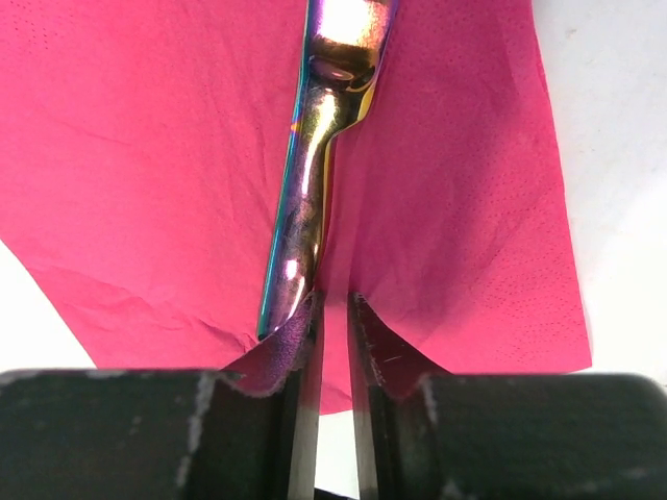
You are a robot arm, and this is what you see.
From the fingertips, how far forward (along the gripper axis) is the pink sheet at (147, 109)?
The pink sheet at (147, 109): 0.026 m.
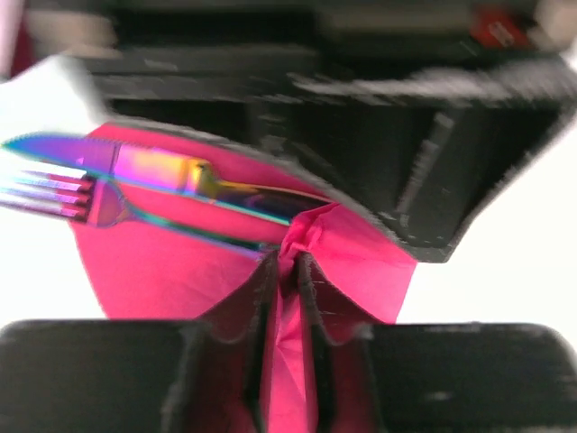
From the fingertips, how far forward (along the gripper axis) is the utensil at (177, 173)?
The utensil at (177, 173): 0.049 m.
